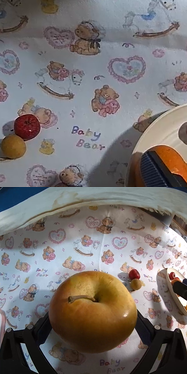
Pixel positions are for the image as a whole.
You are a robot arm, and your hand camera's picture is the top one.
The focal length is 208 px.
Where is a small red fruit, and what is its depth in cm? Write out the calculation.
Position in the image: (27, 126)
Opposite edges: (14, 132), (39, 121)
Size in pixels = √((39 − 14)² + (132 − 121)²) = 27 px
True size ≈ 2.8 cm
Depth = focal length × true size / size in pixels = 208 × 2.8 / 27 = 21.6 cm
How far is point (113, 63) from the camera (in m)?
0.194
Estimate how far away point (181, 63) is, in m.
0.173
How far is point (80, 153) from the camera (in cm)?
19.4
